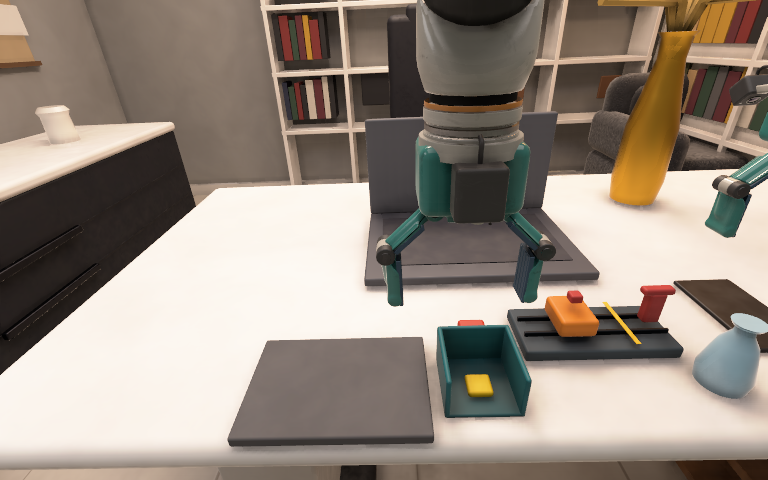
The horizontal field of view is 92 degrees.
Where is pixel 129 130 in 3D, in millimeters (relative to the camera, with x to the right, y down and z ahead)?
(-1356, -583, 1990)

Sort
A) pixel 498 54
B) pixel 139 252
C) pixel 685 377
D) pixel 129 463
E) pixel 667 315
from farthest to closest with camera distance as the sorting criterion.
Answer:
pixel 139 252, pixel 667 315, pixel 685 377, pixel 129 463, pixel 498 54

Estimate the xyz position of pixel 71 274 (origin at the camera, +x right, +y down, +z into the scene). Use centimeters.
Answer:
(-123.9, 13.7, 148.0)

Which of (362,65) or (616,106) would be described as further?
(362,65)

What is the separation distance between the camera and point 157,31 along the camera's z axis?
2.742m

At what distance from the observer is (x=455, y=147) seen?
0.228m

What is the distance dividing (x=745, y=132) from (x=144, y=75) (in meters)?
3.956

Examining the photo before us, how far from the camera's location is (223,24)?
2717 millimetres

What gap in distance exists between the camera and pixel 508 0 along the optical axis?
0.645ft

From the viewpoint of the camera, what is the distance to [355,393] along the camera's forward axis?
0.439 metres

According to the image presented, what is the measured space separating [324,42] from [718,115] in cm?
245.0

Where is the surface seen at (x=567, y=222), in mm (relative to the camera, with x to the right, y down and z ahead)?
(414, -39, 842)

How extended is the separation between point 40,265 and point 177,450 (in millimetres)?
1397

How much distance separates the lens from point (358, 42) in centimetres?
276.2

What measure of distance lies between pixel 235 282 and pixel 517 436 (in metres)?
0.520

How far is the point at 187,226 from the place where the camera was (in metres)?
0.910

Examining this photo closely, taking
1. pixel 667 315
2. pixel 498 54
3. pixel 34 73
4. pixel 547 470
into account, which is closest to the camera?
pixel 498 54

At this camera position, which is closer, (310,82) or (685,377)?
(685,377)

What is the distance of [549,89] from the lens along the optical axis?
2.650 m

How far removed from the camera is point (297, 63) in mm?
2833

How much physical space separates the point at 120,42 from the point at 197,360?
327.0cm

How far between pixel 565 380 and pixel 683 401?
124mm
